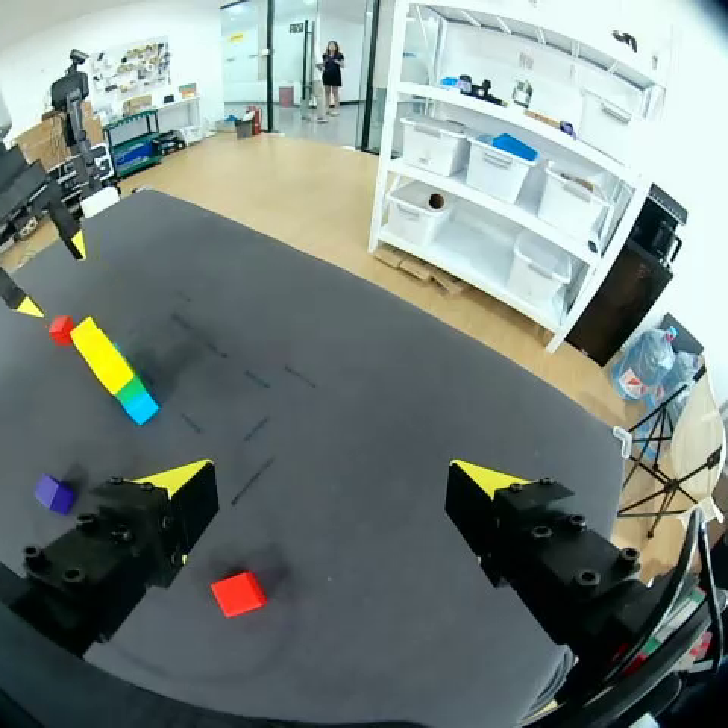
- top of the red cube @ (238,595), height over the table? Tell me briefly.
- Its top is 30 millimetres up.
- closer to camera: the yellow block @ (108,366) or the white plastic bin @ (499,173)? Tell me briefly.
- The closer one is the yellow block.
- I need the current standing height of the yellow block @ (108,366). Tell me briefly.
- It's 106 millimetres tall.
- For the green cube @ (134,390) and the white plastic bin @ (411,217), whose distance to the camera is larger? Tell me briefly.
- The white plastic bin is the more distant one.
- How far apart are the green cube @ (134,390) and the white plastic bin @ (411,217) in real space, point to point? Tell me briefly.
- Approximately 1459 millimetres.
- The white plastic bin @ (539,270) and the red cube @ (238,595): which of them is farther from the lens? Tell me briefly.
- the white plastic bin
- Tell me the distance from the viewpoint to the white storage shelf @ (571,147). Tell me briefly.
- I'd estimate 757 millimetres.
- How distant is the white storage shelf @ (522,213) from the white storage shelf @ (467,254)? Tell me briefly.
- Best guess: 441 millimetres.
